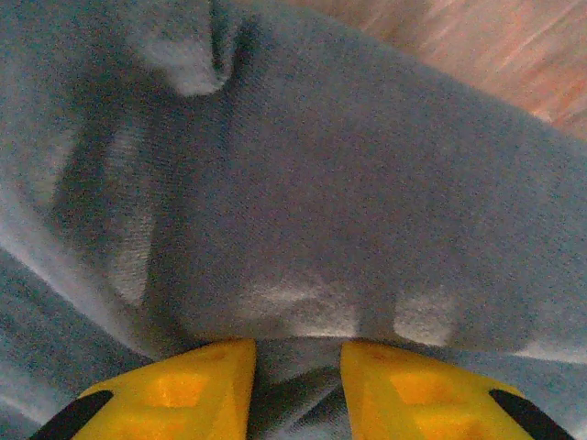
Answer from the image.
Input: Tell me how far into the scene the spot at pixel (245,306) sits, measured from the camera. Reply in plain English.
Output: Close to 0.082m.
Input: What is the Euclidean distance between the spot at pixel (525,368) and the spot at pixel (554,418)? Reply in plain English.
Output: Estimated: 0.015m.
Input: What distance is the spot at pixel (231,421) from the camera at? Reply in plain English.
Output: About 0.067m from the camera.
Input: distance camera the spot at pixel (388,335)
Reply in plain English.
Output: Depth: 0.084m.
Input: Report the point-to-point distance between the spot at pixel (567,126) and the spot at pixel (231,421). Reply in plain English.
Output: It's about 0.089m.
